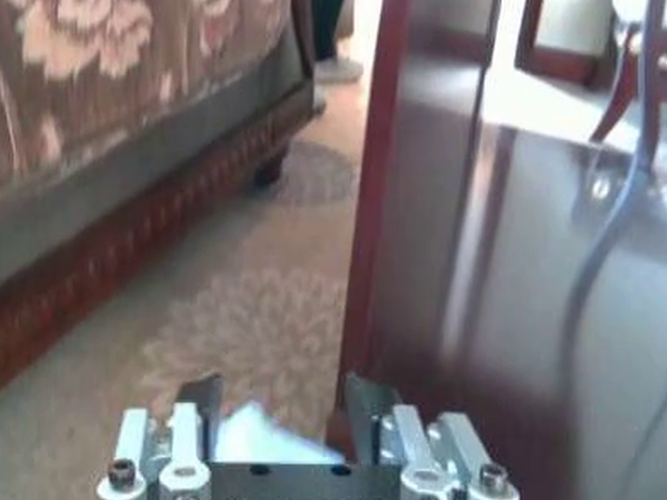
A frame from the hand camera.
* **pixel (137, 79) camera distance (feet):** 1.9
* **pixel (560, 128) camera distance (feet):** 6.0
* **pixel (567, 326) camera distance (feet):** 2.9
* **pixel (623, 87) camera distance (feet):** 5.8
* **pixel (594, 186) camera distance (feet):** 4.6
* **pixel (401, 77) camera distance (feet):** 1.7
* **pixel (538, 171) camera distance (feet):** 4.6
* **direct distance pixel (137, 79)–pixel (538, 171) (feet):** 3.6
